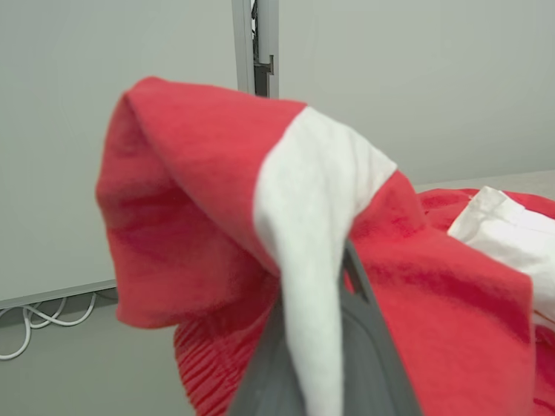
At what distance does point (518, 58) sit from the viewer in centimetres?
78.7

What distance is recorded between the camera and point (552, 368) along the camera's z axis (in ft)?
0.603

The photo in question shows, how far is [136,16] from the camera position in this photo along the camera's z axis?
1.958 ft

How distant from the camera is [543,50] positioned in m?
0.791

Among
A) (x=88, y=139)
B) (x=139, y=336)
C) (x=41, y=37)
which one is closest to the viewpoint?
(x=41, y=37)

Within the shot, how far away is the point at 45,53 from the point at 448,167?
33.36 inches

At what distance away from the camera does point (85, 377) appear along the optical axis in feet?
2.203

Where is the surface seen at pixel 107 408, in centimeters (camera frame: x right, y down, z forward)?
(-28.1, 33.4, 61.3)

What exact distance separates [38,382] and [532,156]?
126.3 cm

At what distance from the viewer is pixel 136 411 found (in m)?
0.607

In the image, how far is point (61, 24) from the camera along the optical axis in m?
0.578

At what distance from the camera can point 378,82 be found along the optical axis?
0.738 m

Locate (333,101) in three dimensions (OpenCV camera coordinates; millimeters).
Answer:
(113, -215, 737)

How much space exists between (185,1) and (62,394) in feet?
2.241

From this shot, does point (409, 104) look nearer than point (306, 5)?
No

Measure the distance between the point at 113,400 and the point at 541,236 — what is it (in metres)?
0.684

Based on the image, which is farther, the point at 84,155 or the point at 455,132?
the point at 455,132

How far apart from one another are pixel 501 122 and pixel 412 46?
34.7cm

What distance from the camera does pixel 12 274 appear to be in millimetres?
728

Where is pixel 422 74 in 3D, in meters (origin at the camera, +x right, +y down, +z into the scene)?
(0.308, -0.286, 0.751)

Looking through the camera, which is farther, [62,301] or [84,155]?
[62,301]

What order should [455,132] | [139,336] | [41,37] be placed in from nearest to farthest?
1. [41,37]
2. [139,336]
3. [455,132]

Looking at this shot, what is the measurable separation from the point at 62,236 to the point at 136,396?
0.324 metres
